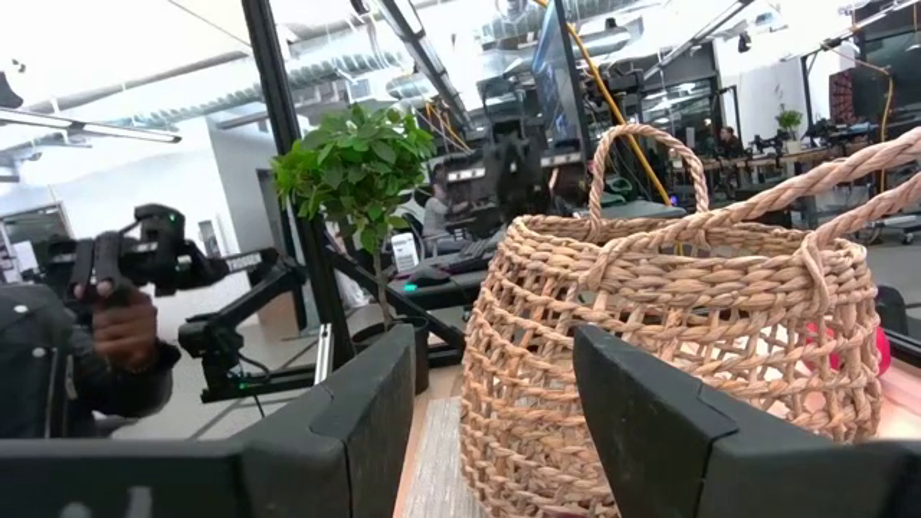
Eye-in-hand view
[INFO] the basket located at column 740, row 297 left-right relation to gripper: right
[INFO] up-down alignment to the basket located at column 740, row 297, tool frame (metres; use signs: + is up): -0.053
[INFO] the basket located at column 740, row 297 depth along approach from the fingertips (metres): 0.137
